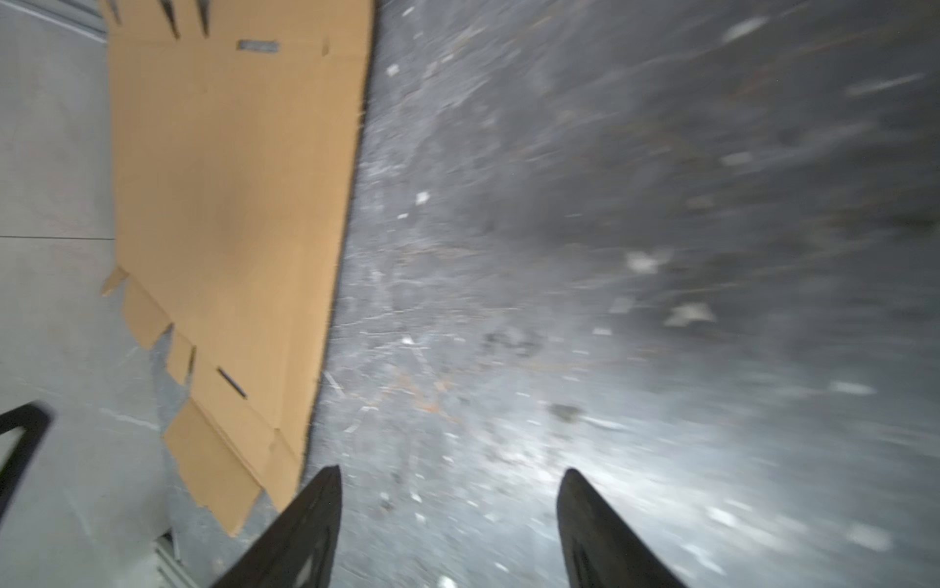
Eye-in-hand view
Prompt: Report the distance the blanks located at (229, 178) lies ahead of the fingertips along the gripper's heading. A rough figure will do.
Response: 24 cm or so.

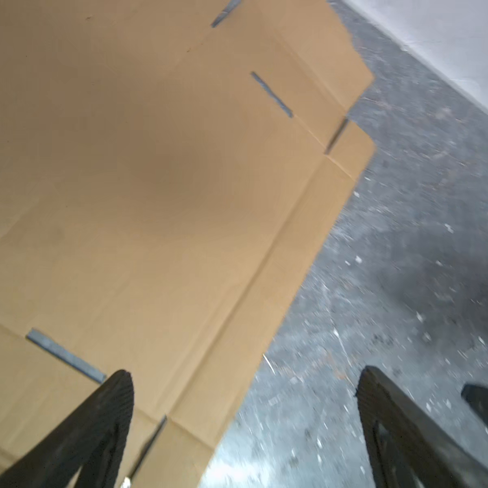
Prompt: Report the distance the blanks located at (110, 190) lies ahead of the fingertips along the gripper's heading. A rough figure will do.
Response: 14 cm or so.

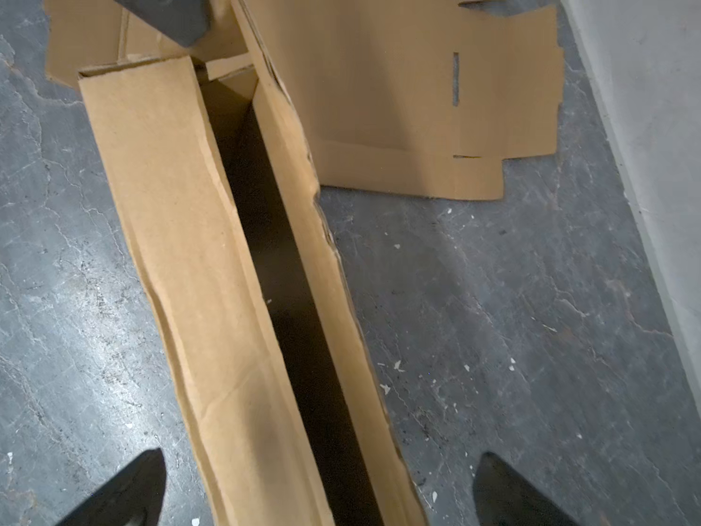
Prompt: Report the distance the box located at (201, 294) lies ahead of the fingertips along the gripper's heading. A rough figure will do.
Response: 6 cm or so.

